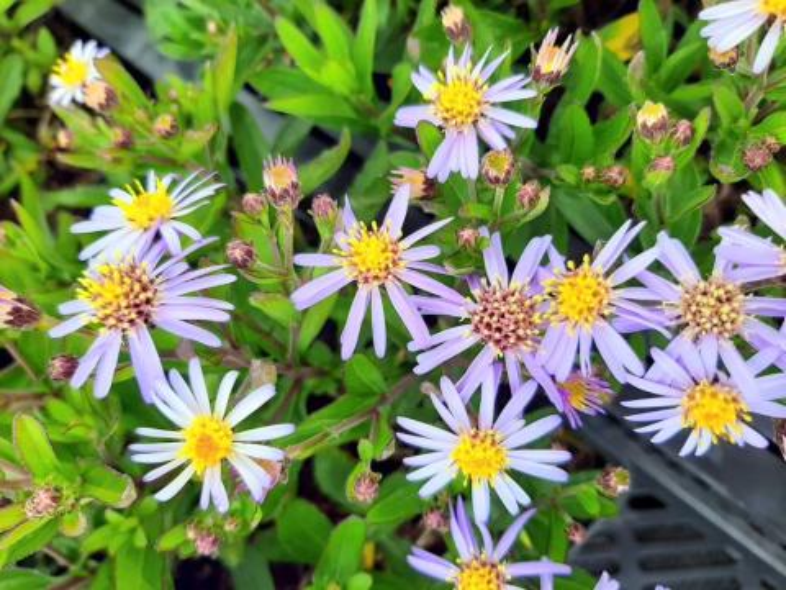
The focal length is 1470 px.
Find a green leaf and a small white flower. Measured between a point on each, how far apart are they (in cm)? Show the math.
Green leaf: at (35, 448), depth ≈ 25.6 cm
Small white flower: at (208, 438), depth ≈ 25.2 cm
Gap in the image plane ≈ 3.1 cm
Depth gap = 25.6 - 25.2 = 0.4 cm
Straight-line distance = sqrt(gap in the image plane^2 + depth gap^2) = sqrt(3.1^2 + 0.4^2) = 3.1 cm
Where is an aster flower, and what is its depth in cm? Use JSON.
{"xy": [141, 312], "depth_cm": 25.6}
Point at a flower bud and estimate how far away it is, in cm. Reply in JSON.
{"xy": [282, 182], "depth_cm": 25.3}
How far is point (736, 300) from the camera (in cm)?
24.3
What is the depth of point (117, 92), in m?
0.29
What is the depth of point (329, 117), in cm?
29.6
